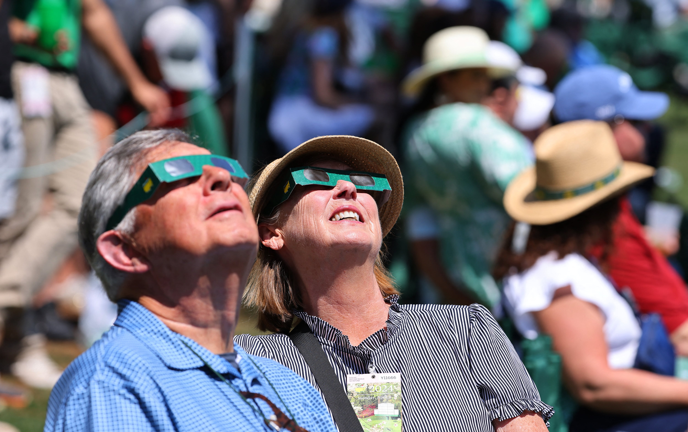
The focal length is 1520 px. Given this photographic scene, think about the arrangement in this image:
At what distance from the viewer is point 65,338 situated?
34.8ft

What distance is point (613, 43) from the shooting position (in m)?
20.5

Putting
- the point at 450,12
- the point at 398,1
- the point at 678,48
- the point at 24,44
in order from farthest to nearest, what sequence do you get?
1. the point at 678,48
2. the point at 398,1
3. the point at 450,12
4. the point at 24,44

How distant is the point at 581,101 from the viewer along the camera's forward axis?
27.3ft

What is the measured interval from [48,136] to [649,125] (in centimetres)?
476

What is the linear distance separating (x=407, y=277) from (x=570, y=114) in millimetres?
3692

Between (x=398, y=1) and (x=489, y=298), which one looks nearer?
(x=489, y=298)

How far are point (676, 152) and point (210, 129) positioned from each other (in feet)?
48.9

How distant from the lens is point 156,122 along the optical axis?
1093 cm

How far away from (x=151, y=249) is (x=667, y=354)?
2912mm

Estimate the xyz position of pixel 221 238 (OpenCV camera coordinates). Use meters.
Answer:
(-0.28, 0.05, 3.40)

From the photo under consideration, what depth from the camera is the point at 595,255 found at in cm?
637

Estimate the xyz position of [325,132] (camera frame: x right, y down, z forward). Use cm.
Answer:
(-14, -65, 1192)

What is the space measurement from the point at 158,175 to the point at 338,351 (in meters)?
1.12

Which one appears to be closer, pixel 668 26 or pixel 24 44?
pixel 24 44

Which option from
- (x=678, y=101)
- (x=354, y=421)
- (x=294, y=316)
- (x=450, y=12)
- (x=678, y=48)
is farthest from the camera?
(x=678, y=101)

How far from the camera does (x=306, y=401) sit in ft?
12.5

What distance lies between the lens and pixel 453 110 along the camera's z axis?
30.1 feet

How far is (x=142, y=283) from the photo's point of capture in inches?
139

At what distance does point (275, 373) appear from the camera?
12.6 feet

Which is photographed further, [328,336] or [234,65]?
[234,65]

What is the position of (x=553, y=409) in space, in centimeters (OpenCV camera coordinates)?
(61, 56, 441)

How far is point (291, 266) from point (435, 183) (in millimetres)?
4844
